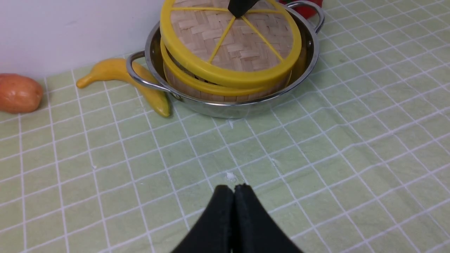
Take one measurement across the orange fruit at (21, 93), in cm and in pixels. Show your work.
Real size ≈ 5.9 cm
Edges: (21, 75), (21, 112)
Apparent size = 112 − 75 = 37 px
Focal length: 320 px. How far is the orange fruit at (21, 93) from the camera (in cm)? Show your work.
Distance = focal length × real size / apparent size = 320 × 5.9 / 37 = 51.0 cm
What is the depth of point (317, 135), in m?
0.484
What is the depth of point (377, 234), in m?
0.389
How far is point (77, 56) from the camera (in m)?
0.579
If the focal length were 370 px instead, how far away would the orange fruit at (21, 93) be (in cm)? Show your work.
Distance = focal length × real size / apparent size = 370 × 5.9 / 37 = 59.0 cm
